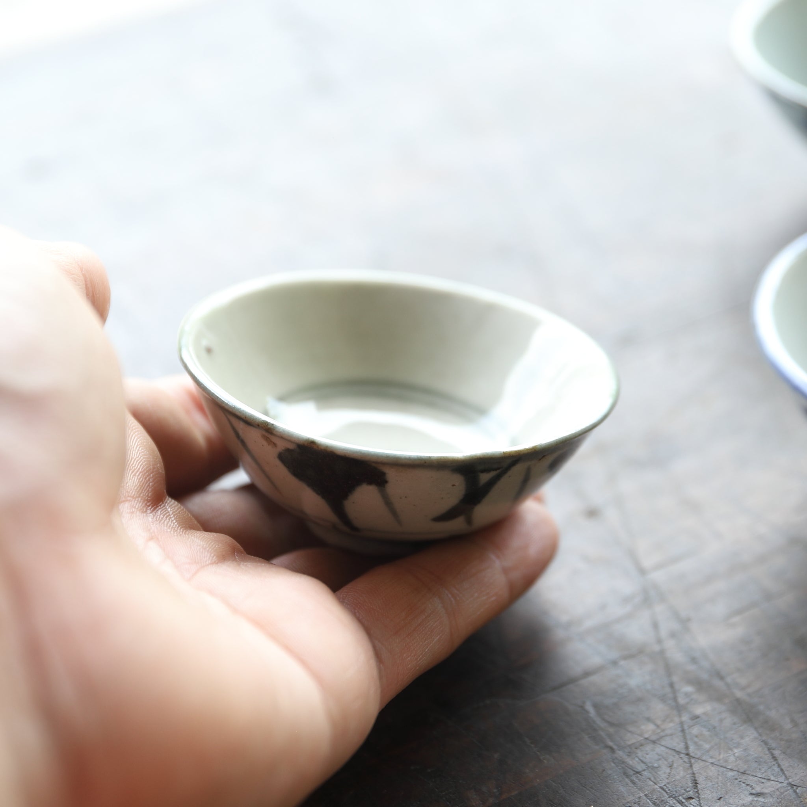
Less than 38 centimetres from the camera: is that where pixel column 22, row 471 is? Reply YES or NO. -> YES
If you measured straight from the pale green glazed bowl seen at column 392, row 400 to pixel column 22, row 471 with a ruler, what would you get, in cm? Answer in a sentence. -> The 3D distance between the pale green glazed bowl seen at column 392, row 400 and pixel column 22, row 471 comes to 12 centimetres.
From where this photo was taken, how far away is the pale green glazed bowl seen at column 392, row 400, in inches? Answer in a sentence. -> Measured from the camera, the pale green glazed bowl seen at column 392, row 400 is 12 inches away.
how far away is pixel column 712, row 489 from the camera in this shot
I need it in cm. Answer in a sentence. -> Pixel column 712, row 489 appears at a camera distance of 32 centimetres.
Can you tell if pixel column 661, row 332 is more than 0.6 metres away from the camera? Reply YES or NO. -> NO
